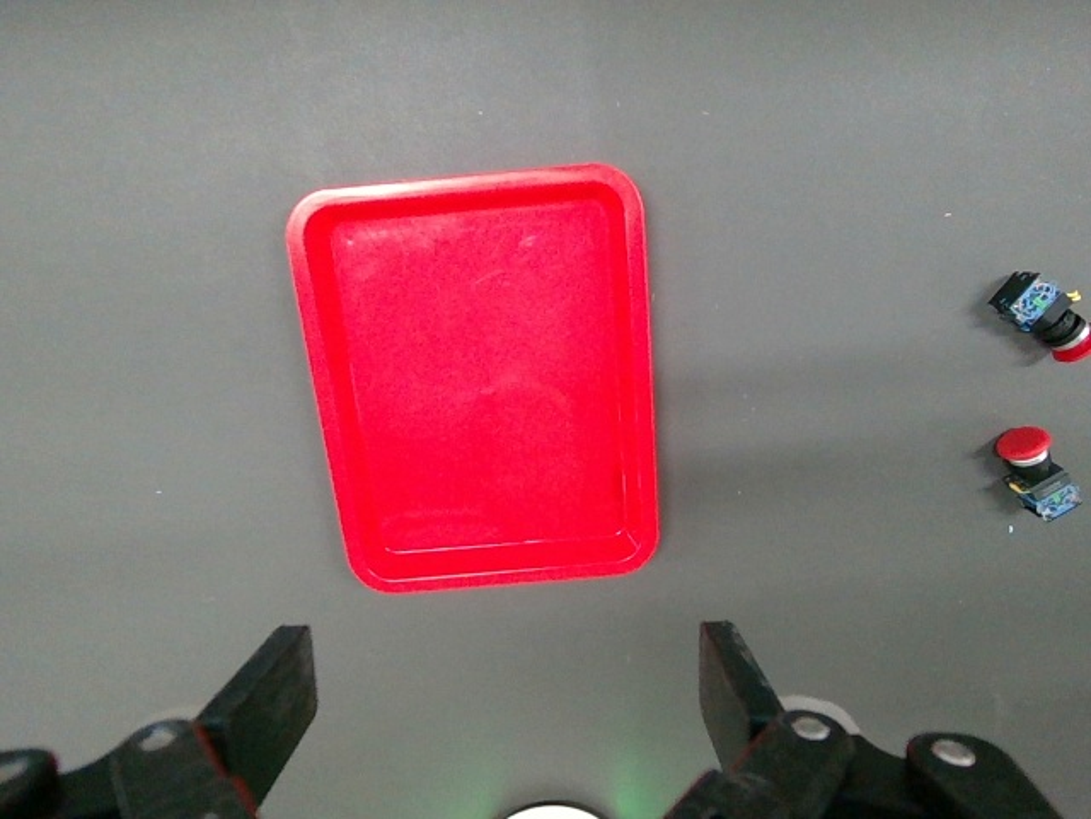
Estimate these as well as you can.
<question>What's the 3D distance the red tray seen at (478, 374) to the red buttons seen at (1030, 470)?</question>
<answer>Approximately 0.470 meters.</answer>
